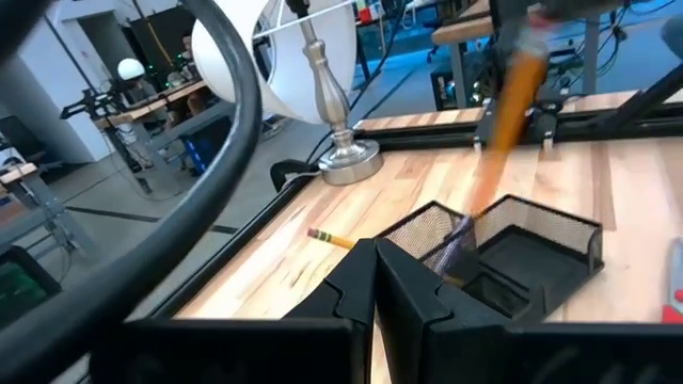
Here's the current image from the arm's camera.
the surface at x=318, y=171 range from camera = 71.3 centimeters
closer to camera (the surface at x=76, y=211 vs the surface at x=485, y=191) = the surface at x=485, y=191
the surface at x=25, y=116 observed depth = 439.6 centimeters
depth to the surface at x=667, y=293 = 29.5 centimeters
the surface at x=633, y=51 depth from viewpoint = 261.7 centimeters
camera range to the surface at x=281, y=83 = 67.6 centimeters
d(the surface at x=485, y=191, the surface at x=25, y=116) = 589.3 centimeters
